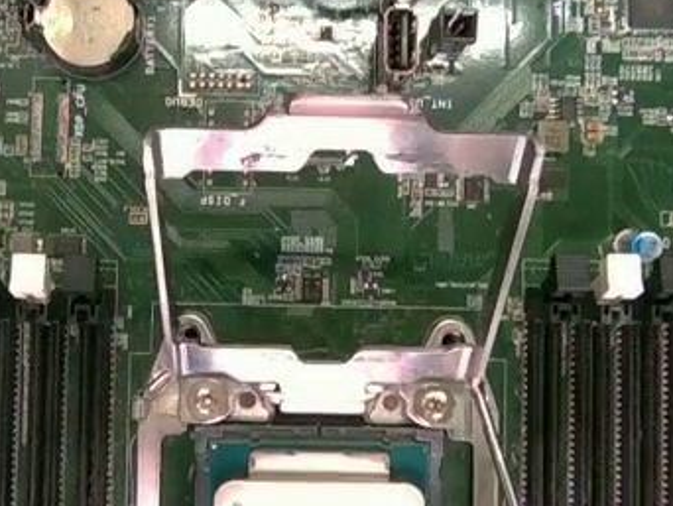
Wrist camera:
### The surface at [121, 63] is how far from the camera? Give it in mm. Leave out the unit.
163

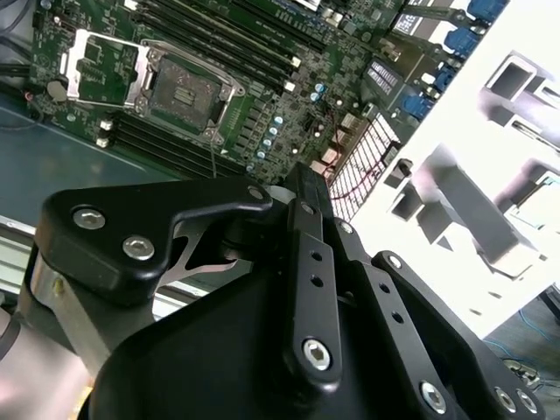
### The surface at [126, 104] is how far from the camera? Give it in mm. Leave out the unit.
328

